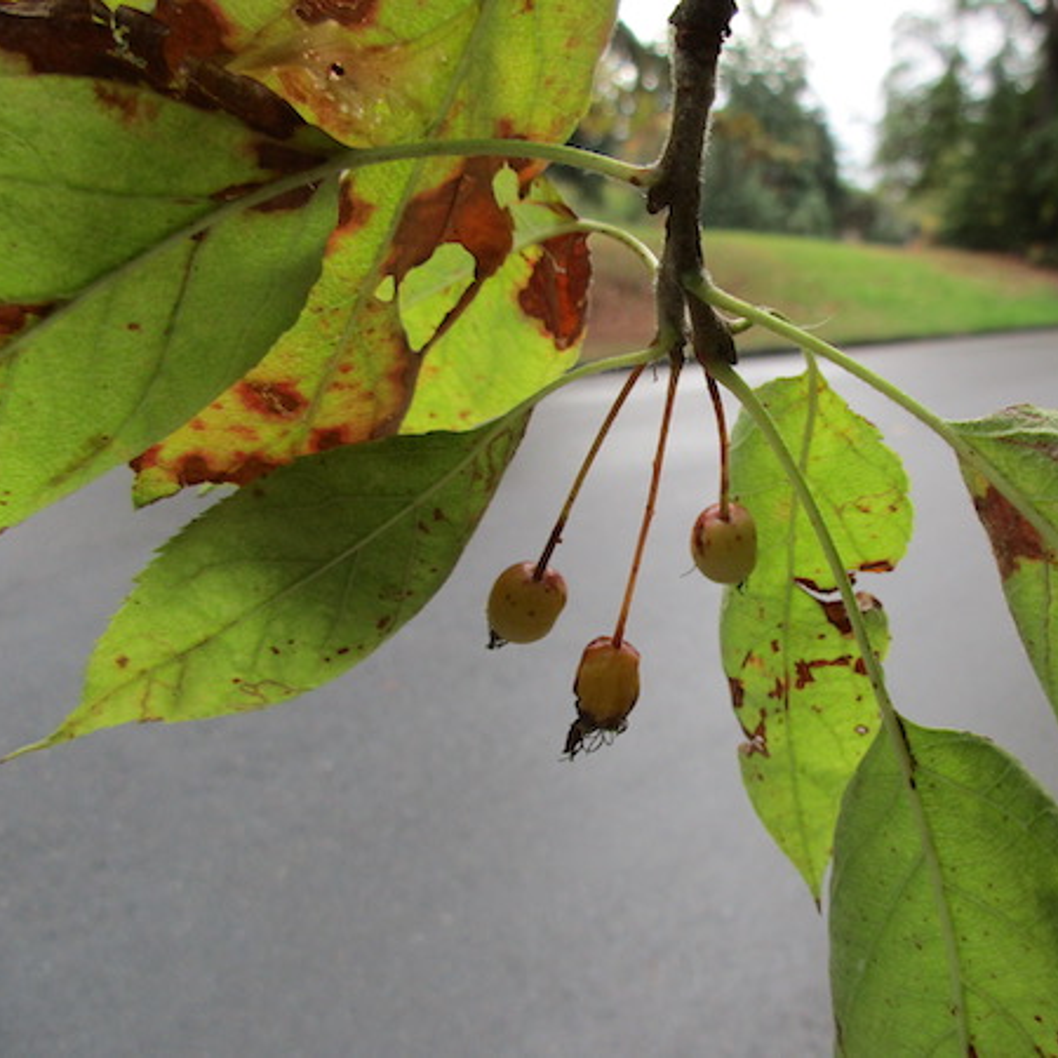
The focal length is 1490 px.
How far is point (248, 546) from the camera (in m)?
0.16
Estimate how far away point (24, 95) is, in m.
0.14
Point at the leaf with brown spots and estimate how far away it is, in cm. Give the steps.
Pixel: (807, 614)
Edge pixels: (812, 892), (821, 379)
Span in the image = sqrt((821 - 812)^2 + (892 - 379)^2) = 513 px
Physical span ≈ 6.8 cm
Distance = focal length * physical span / span in the image = 1490 * 6.8 / 513 = 19.8 cm
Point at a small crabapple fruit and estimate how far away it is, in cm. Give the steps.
Pixel: (603, 694)
Edge pixels: (572, 758), (619, 643)
Span in the image = sqrt((619 - 572)^2 + (758 - 643)^2) = 124 px
Physical span ≈ 1.6 cm
Distance = focal length * physical span / span in the image = 1490 * 1.6 / 124 = 19.2 cm
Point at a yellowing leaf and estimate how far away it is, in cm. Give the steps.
Pixel: (290, 581)
Edge pixels: (22, 751), (525, 422)
Span in the image = sqrt((525 - 22)^2 + (751 - 422)^2) = 601 px
Physical span ≈ 6.4 cm
Distance = focal length * physical span / span in the image = 1490 * 6.4 / 601 = 15.9 cm
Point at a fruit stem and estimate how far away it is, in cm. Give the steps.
Pixel: (650, 499)
Edge pixels: (617, 647), (678, 358)
Span in the image = sqrt((678 - 617)^2 + (647 - 358)^2) = 295 px
Physical span ≈ 3.5 cm
Distance = focal length * physical span / span in the image = 1490 * 3.5 / 295 = 17.7 cm
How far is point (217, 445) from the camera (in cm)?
16.7
